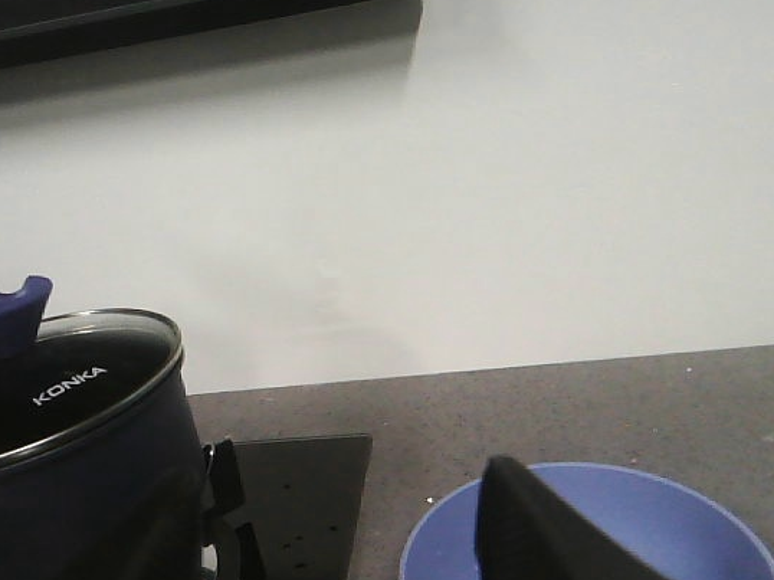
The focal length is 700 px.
- Hey, can you tell whether the gripper is left or right of the light blue bowl located at column 678, row 530 in this picture? Answer in JSON.
- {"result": "left"}
- If we drive the gripper forward 300 millimeters, do the fingertips stop short of the point where they'd be even with the light blue bowl located at column 678, row 530? Answer in JSON.
- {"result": false}
